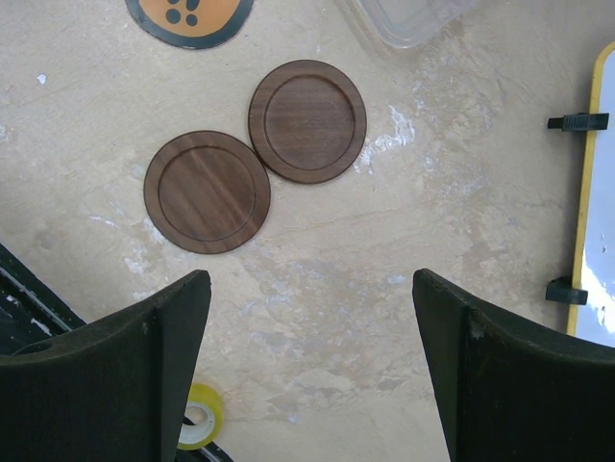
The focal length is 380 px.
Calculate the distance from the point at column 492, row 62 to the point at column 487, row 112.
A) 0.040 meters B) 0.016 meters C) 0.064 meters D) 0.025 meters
A
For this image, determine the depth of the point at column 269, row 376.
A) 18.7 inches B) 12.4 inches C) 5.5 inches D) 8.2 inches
B
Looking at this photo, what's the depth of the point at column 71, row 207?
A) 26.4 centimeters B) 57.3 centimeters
A
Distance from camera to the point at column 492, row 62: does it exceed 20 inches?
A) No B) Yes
A
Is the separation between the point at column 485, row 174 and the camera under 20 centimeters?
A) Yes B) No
B
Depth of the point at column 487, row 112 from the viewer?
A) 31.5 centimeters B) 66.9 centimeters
A
